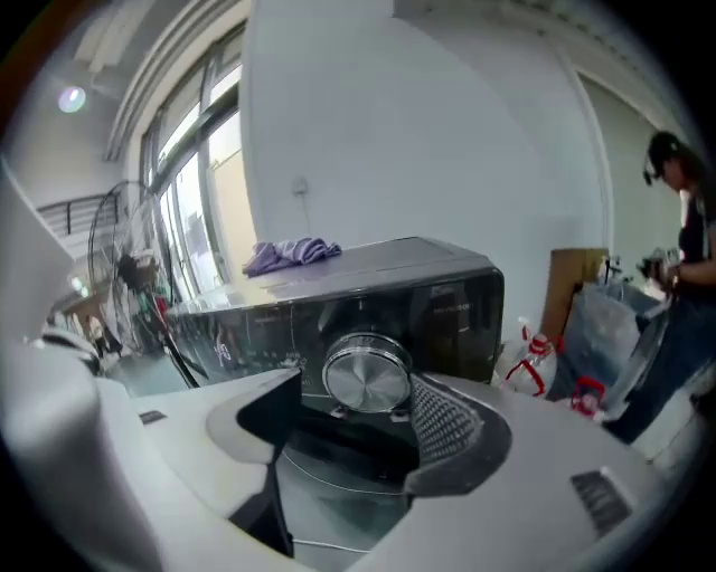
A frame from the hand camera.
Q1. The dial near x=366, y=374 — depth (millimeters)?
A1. 99 millimeters

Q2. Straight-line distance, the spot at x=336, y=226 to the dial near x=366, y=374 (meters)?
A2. 0.821 meters

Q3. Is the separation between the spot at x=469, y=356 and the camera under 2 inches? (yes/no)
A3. no

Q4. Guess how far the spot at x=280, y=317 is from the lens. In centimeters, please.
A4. 12.4 centimeters

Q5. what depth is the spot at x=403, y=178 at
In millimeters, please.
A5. 681 millimeters

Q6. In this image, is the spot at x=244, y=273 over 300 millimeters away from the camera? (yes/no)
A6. yes

